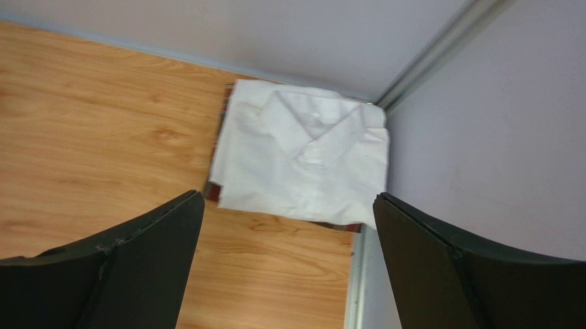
Prompt: Is the metal post within a radius of 0.18 metres around the gripper fingertips? Format: JSON
Response: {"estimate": false}

Prompt: The folded white long sleeve shirt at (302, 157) — how far ahead of the fingertips along the approach axis? (in meters) Format: JSON
Response: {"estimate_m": 0.25}

Prompt: is the folded white long sleeve shirt left of the jaws
Format: JSON
Response: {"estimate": false}

